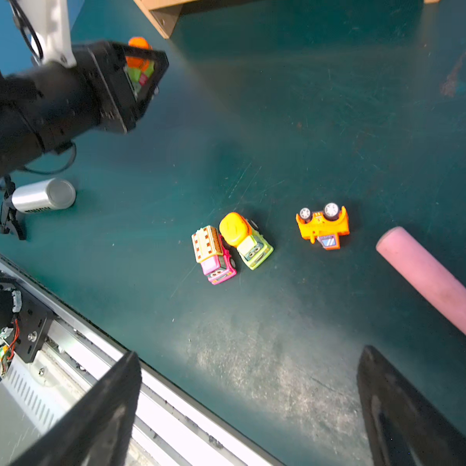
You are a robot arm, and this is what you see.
Rejecting the object shown lower in the frame, which of the silver cylinder seen at 50,195 or the pink handle would be chosen?
Answer:
the silver cylinder
Suppose a grasp at the current spot misses the pink handle. Seen from the camera, which side of the pink handle did the empty grasp land on, left or right?
Answer:
left
If someone pokes the right side of the silver cylinder seen at 50,195 from the camera's perspective, does it slide farther or closer with respect to the pink handle?
Answer:
farther
Viewing this image upside down (turned, not mirrored), which side of the orange car is the silver cylinder seen at 50,195 on, right or left?
Answer:
right
In a depth image where larger numbers mean farther from the camera, which would have the smaller value, the orange car or the silver cylinder seen at 50,195?
Answer:
the orange car
